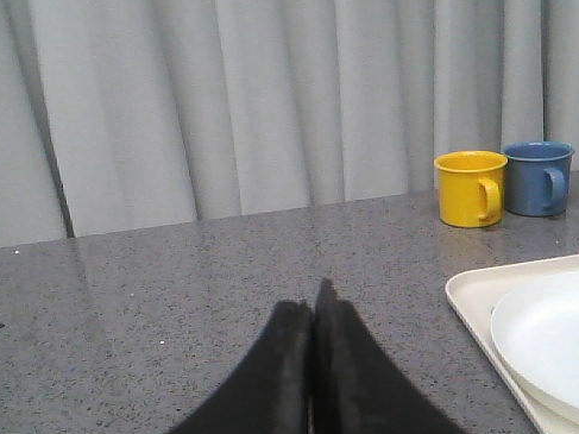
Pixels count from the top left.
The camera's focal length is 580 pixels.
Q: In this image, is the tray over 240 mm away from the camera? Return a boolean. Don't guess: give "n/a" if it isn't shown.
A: True
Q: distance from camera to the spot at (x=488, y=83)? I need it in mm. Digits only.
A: 745
